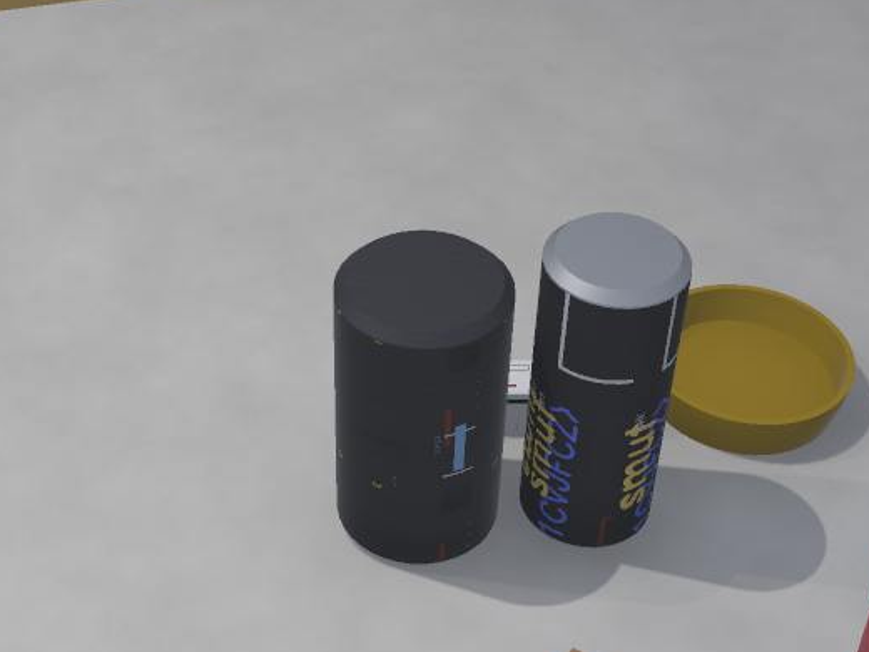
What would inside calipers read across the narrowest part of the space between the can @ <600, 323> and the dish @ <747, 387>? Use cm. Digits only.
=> 3.2
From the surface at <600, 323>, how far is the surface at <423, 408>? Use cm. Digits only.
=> 7.0
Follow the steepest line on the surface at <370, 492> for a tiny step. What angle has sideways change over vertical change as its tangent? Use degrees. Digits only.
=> 0
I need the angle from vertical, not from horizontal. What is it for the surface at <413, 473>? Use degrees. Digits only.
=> 0
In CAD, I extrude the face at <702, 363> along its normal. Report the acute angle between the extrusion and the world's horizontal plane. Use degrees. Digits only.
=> 90
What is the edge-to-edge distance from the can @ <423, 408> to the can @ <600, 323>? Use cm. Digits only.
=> 0.9
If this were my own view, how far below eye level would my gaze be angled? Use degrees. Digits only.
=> 41
